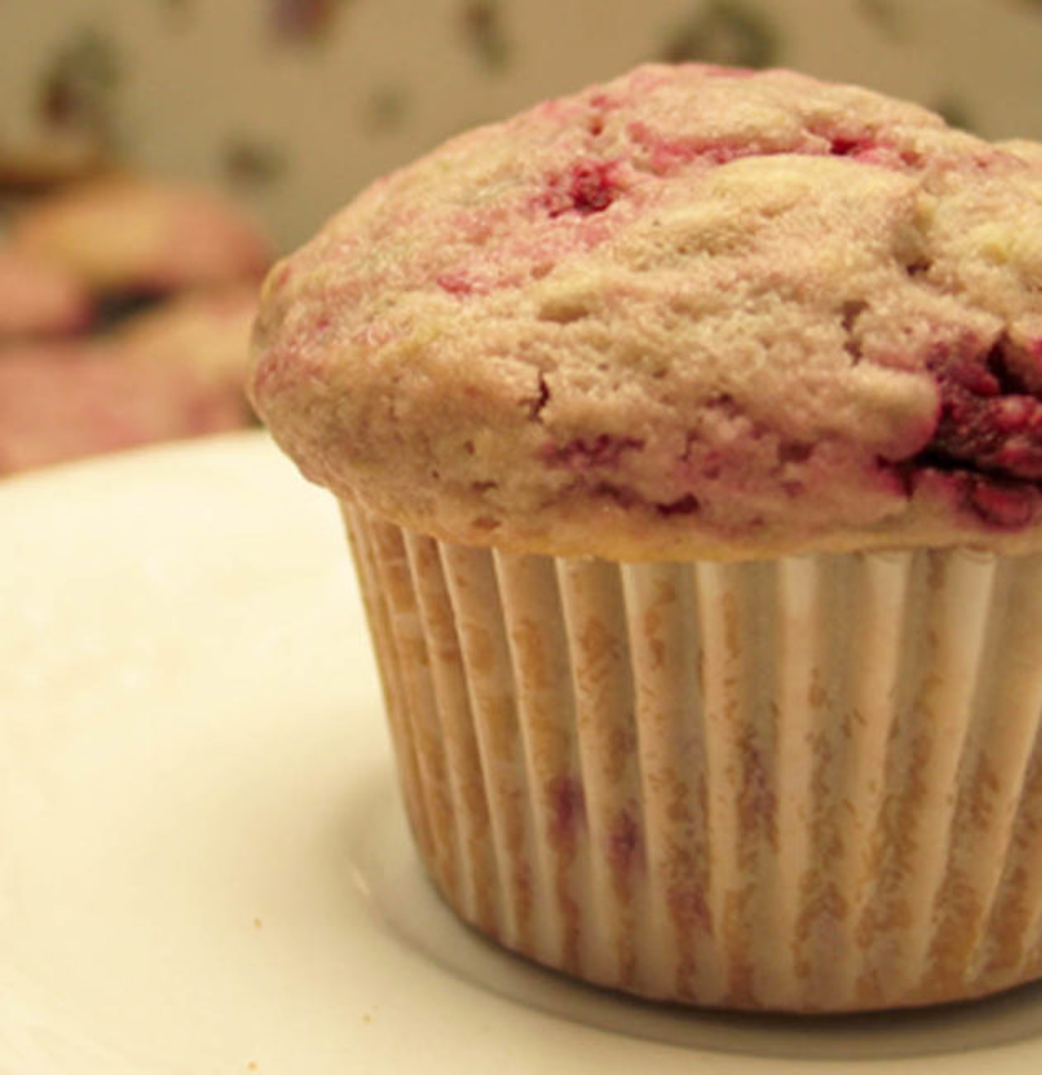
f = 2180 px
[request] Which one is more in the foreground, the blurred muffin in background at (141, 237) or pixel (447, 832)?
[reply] Pixel (447, 832) is in front.
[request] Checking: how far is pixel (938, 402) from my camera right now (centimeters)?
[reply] Looks like 19.0 cm.
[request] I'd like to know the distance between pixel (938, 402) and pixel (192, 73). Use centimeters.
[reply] Around 37.3 cm, point to point.
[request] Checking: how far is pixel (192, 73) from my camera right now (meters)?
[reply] Pixel (192, 73) sits about 0.530 m away.
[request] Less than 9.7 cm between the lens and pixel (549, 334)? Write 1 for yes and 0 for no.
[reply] 0
